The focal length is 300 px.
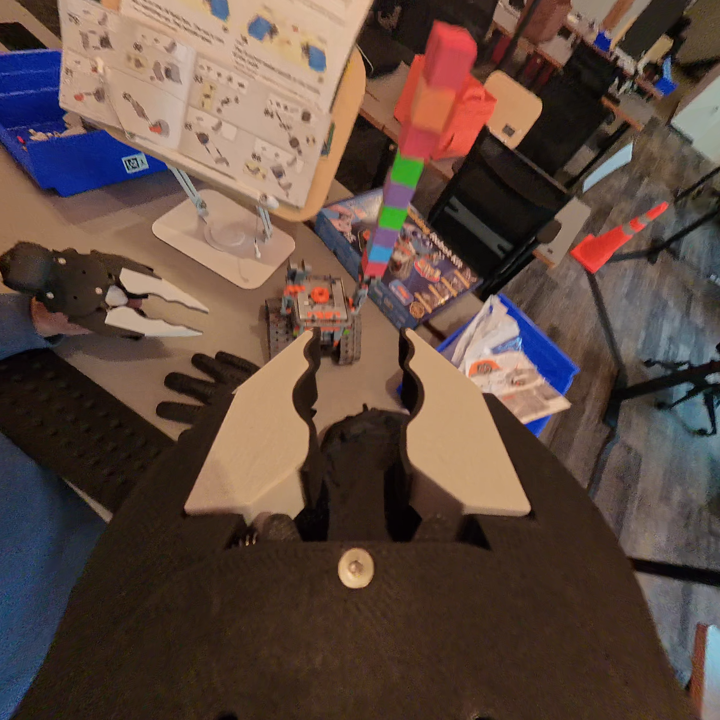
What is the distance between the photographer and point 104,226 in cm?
53.4

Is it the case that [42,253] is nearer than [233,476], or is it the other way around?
[233,476]

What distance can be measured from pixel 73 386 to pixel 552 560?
0.552 metres

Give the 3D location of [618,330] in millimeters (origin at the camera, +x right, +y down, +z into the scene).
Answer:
(2255, -256, 2631)

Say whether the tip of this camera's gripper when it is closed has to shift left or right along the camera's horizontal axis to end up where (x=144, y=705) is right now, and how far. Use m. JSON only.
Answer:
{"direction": "left", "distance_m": 0.027}

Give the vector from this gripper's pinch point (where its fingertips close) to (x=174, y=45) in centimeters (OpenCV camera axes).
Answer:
(-23.3, -37.8, 22.5)

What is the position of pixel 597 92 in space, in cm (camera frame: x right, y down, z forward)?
(208.4, -235.1, 265.0)

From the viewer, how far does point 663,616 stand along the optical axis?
165.6 centimetres

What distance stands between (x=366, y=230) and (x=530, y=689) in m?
0.676

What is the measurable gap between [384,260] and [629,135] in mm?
5473

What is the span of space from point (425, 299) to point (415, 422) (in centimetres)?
55.0

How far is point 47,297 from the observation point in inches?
12.94

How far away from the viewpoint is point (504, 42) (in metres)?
3.393

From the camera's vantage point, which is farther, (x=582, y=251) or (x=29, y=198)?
(x=582, y=251)

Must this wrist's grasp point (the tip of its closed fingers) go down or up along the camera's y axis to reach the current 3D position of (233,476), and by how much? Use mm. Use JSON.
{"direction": "down", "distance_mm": 41}

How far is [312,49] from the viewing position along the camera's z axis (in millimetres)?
394

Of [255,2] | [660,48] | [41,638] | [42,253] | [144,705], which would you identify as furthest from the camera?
[660,48]

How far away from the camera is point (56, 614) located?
35.6cm

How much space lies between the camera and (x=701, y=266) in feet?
11.965

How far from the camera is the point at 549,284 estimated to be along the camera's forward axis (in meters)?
2.628

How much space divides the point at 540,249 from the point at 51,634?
79.26 inches

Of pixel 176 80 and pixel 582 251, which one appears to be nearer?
pixel 176 80

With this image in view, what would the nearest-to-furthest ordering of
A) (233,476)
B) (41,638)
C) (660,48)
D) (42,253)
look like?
(233,476) < (42,253) < (41,638) < (660,48)

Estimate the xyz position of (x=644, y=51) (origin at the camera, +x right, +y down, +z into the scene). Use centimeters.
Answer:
(261.3, -283.3, 277.1)

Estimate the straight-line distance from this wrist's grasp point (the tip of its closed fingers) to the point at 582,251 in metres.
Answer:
3.609

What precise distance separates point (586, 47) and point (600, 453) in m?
3.316

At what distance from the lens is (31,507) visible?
1.113 ft
